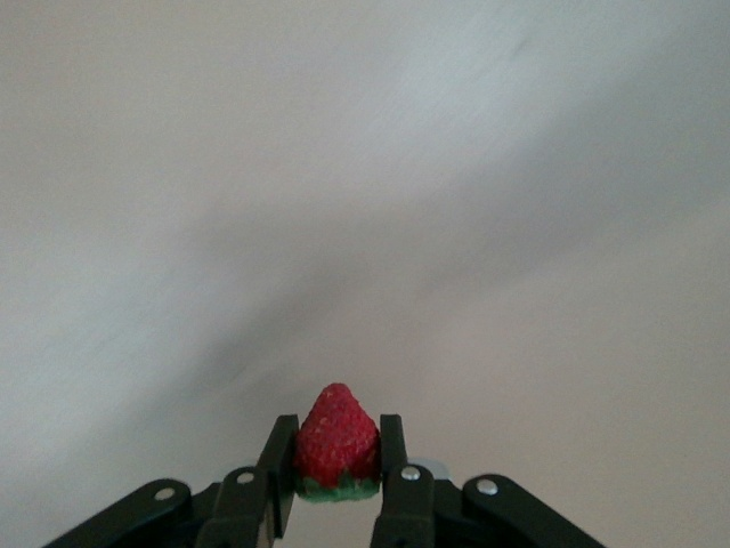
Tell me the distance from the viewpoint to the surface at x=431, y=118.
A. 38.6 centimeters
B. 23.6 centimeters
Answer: B. 23.6 centimeters
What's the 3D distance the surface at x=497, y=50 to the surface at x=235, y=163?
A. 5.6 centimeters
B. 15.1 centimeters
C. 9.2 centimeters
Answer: B. 15.1 centimeters
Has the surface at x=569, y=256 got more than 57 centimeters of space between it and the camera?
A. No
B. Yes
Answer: A. No
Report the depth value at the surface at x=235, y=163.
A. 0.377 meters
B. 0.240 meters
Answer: B. 0.240 meters
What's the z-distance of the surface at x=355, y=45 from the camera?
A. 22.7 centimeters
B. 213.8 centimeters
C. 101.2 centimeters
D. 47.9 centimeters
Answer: A. 22.7 centimeters
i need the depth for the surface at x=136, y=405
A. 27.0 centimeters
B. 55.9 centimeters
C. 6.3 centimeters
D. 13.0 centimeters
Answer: A. 27.0 centimeters
